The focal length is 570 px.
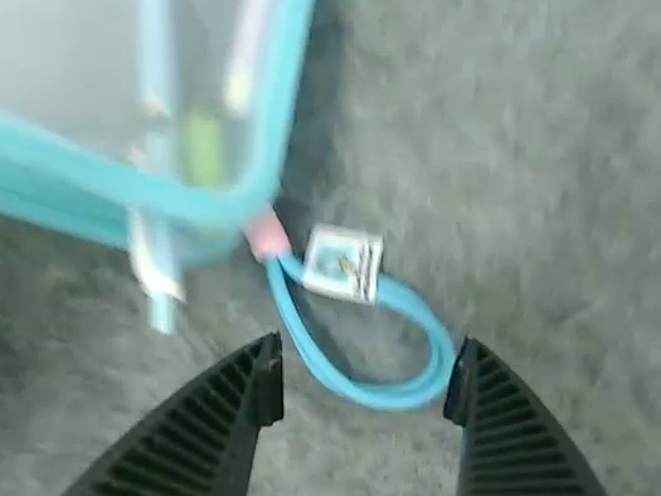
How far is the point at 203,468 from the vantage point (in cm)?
9.0

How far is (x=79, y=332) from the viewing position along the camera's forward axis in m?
0.222

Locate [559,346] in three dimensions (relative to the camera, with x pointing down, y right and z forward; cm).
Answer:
(4.2, 9.6, 23.7)

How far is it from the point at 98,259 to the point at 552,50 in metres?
0.212

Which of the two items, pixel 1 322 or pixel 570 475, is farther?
pixel 1 322

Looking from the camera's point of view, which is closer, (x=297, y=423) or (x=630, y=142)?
(x=297, y=423)

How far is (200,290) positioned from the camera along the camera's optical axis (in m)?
0.228

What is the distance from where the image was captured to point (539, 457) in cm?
9.1

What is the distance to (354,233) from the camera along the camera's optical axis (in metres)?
0.236

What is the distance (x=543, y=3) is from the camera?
0.256m

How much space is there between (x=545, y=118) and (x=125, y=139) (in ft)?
0.581

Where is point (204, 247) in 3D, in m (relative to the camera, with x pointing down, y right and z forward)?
(0.000, -0.049, 0.219)

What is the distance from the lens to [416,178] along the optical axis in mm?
241

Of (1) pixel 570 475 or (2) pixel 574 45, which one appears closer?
(1) pixel 570 475

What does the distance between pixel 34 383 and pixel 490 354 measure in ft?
0.590

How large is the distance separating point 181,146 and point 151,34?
49 millimetres

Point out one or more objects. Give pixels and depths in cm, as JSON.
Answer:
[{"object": "small white tag", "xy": [343, 264], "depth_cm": 23.1}]

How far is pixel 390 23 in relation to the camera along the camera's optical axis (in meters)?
0.248
